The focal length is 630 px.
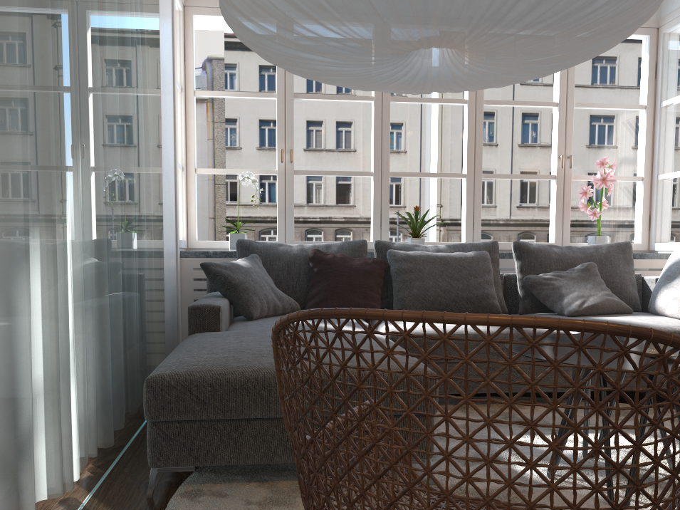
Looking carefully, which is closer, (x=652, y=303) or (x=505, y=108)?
(x=652, y=303)

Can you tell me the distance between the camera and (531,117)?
172ft

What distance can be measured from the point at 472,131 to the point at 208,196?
5788cm

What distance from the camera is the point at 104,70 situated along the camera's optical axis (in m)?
2.32

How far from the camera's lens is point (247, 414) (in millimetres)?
2009

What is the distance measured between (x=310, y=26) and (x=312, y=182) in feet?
192

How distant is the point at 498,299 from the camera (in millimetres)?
3930

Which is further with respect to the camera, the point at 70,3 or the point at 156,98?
the point at 156,98

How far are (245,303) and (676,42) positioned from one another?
30368 millimetres

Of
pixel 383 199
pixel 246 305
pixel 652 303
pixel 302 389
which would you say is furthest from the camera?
pixel 383 199

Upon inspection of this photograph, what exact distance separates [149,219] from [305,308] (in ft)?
3.38

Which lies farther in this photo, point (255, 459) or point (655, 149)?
point (655, 149)

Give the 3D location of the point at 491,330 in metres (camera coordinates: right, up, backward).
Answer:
(0.77, -0.38, -3.15)

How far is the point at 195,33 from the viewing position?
197ft

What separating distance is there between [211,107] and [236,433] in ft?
201

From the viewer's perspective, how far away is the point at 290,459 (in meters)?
2.04

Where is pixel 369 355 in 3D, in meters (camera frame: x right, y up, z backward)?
(0.10, -0.36, -2.24)

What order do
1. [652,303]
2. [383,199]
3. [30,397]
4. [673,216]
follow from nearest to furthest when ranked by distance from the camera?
[30,397] → [652,303] → [383,199] → [673,216]

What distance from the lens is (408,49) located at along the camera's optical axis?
2082 millimetres

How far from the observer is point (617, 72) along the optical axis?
50.0m

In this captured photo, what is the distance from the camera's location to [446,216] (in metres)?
54.6

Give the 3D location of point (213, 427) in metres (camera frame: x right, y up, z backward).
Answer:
(-0.41, -0.56, -2.01)

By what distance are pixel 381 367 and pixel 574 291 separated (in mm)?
2083
